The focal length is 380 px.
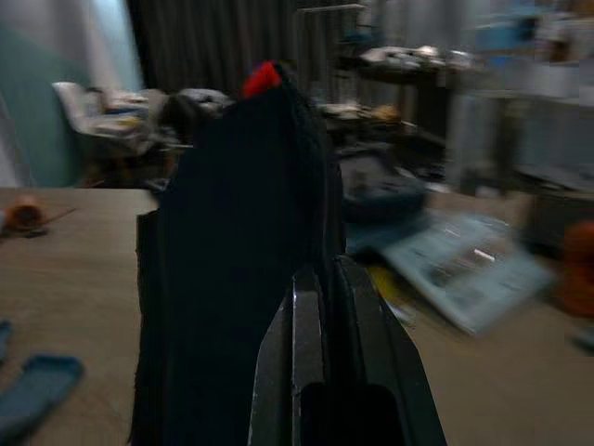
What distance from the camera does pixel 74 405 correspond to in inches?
10.18

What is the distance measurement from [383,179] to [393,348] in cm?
33.0

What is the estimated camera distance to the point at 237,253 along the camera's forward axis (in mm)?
140

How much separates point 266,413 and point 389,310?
34mm

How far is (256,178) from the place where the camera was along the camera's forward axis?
0.482ft

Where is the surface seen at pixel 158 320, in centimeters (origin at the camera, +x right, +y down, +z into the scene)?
(-4.9, 3.8, 13.6)

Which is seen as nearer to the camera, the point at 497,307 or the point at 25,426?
the point at 25,426

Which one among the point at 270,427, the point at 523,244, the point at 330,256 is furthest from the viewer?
the point at 523,244

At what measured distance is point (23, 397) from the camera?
0.862 feet

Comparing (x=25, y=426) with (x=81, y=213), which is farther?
(x=81, y=213)

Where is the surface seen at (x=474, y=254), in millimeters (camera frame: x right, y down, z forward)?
(170, 37, 351)

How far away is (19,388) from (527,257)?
1.423 feet

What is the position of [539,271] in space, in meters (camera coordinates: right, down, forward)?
(0.224, 0.052, 0.339)

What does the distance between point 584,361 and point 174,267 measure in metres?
0.293

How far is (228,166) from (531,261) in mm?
322

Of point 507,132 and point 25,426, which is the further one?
point 507,132

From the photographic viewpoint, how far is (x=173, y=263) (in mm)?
144

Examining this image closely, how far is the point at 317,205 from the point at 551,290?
31.2cm

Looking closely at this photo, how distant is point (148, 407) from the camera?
12.5 centimetres

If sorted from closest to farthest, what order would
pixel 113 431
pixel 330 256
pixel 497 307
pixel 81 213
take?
pixel 330 256 < pixel 113 431 < pixel 497 307 < pixel 81 213

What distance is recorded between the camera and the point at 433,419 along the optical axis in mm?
61

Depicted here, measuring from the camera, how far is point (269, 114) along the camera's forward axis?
0.152 meters

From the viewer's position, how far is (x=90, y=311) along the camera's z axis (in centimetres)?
35.6
